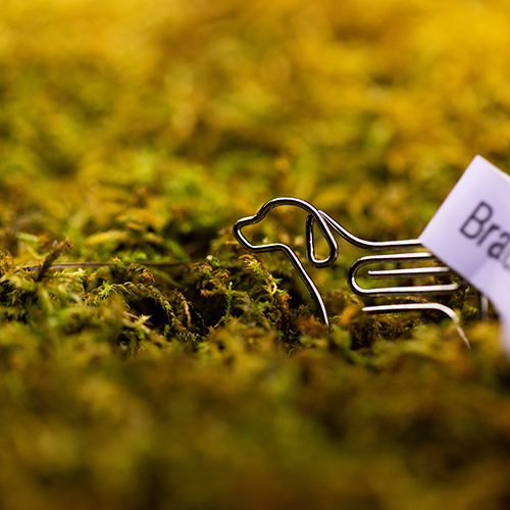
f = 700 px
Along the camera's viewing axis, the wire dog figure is 8.7 cm out.
